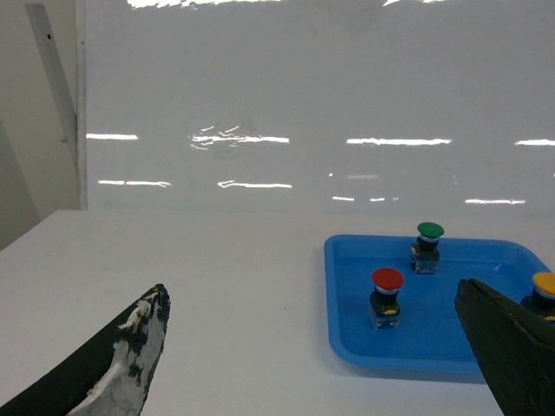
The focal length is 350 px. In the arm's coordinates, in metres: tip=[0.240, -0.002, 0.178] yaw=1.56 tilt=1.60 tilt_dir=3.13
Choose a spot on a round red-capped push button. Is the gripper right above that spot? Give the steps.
Round red-capped push button: pixel (388, 279)
Spot straight below the gripper: below the image
Gap right in the image ≈ 0.118 m
Gap up in the image ≈ 0.258 m
Image right, in the arm's axes = (cos(yaw), sin(yaw)) = (cos(1.56), sin(1.56)) = (0.011, 1.000)
Image up, in the arm's axes = (-sin(yaw), cos(yaw)) = (-1.000, 0.011)
Move = gap right × image right + gap up × image up = 0.118 × (0.011, 1.000) + 0.258 × (-1.000, 0.011) = (-0.257, 0.121) m
Goal = tip + move = (0.240, -0.002) + (-0.257, 0.121) = (-0.017, 0.119) m
Distance to move = √((-0.257)² + 0.121²) = 0.284 m
Lined up (within 0.02 m)? 0.284 ≥ 0.02, so no
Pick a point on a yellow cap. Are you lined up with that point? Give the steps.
Yellow cap: pixel (542, 279)
Spot straight below the gripper: below the image
Gap right in the image ≈ 0.308 m
Gap up in the image ≈ 0.255 m
Image right, in the arm's axes = (cos(yaw), sin(yaw)) = (cos(1.56), sin(1.56)) = (0.011, 1.000)
Image up, in the arm's axes = (-sin(yaw), cos(yaw)) = (-1.000, 0.011)
Move = gap right × image right + gap up × image up = 0.308 × (0.011, 1.000) + 0.255 × (-1.000, 0.011) = (-0.252, 0.311) m
Goal = tip + move = (0.240, -0.002) + (-0.252, 0.311) = (-0.012, 0.309) m
Distance to move = √((-0.252)² + 0.311²) = 0.400 m
Lined up (within 0.02 m)? 0.400 ≥ 0.02, so no
